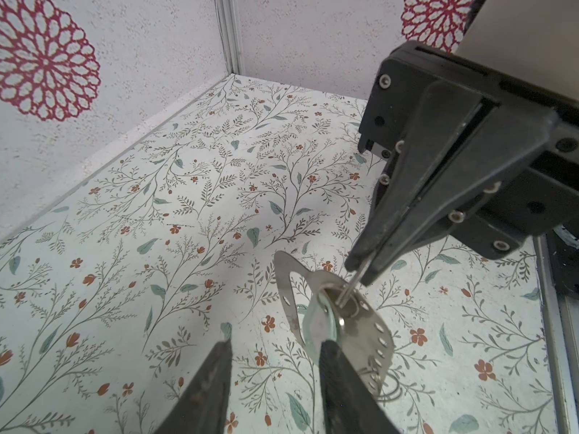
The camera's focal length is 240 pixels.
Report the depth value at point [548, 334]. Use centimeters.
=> ~28.8 centimeters
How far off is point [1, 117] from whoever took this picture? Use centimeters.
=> ~34.4 centimeters
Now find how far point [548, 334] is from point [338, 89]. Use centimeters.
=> ~62.2 centimeters
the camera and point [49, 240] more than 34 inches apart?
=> No
